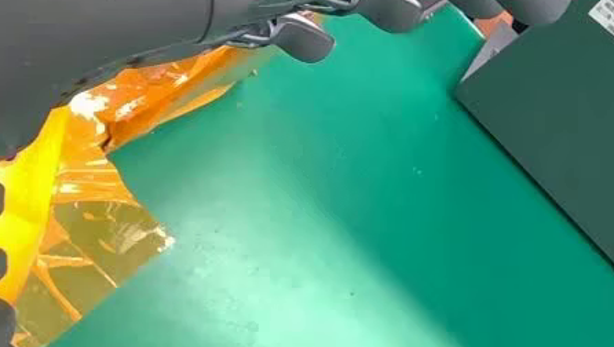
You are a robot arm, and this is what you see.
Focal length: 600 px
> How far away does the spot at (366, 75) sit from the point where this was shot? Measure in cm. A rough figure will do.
41
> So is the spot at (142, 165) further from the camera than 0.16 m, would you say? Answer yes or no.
yes
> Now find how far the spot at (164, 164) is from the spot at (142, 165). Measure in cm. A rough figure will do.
1
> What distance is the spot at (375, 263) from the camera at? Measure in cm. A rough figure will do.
33
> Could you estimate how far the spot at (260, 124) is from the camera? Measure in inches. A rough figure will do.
13
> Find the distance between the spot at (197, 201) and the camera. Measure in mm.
274
